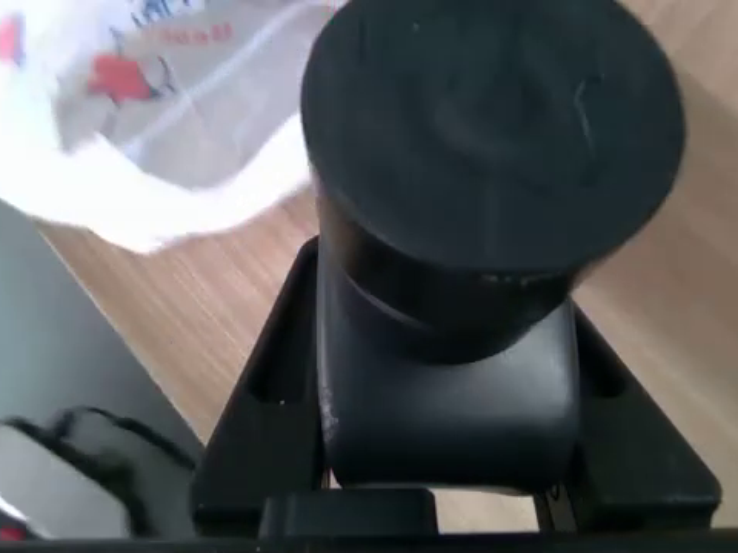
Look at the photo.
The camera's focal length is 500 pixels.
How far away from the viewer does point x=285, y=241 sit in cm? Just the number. 35.0
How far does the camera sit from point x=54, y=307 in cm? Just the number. 101.0
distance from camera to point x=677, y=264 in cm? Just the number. 37.1
